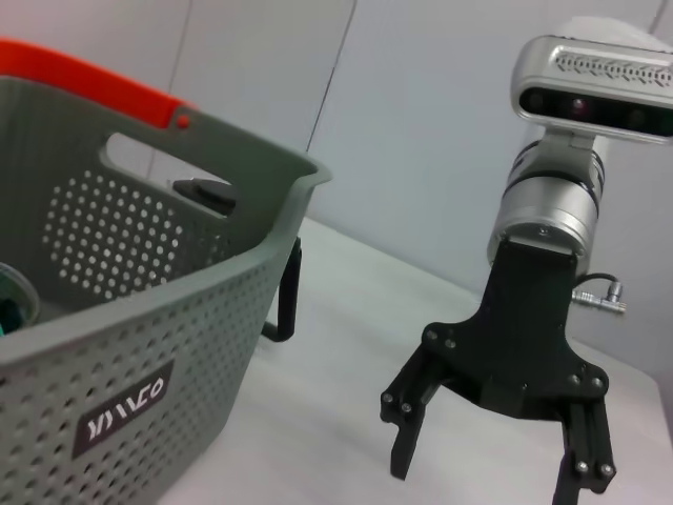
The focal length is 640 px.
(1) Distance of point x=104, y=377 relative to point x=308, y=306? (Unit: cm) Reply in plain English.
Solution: The distance of point x=308, y=306 from point x=104, y=377 is about 44.4 centimetres.
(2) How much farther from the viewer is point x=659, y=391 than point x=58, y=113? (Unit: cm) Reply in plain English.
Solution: Relative to the camera, point x=659, y=391 is deeper than point x=58, y=113 by 39.6 centimetres.
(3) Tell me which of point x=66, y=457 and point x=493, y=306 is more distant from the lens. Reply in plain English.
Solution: Between point x=66, y=457 and point x=493, y=306, the greater distance from the camera belongs to point x=493, y=306.
